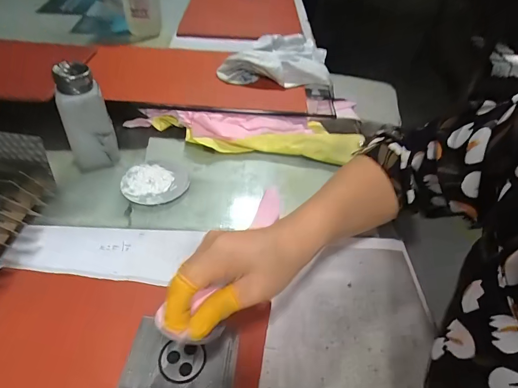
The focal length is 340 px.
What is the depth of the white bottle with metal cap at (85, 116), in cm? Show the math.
Edges: (63, 60), (100, 168)
Actual size ≈ 14.2 cm
Apparent size = sqrt((100 - 63)^2 + (168 - 60)^2) = 114 px
Depth = focal length * actual size / apparent size = 340 * 14.2 / 114 = 42.4 cm
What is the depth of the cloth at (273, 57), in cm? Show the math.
Edges: (216, 71), (327, 68)
Actual size ≈ 20.1 cm
Apparent size = sqrt((327 - 216)^2 + (71 - 68)^2) = 111 px
Depth = focal length * actual size / apparent size = 340 * 20.1 / 111 = 61.6 cm
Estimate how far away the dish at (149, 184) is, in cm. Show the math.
Edges: (120, 183), (190, 183)
Actual size ≈ 9.1 cm
Apparent size = 190 - 120 = 70 px
Depth = focal length * actual size / apparent size = 340 * 9.1 / 70 = 44.2 cm
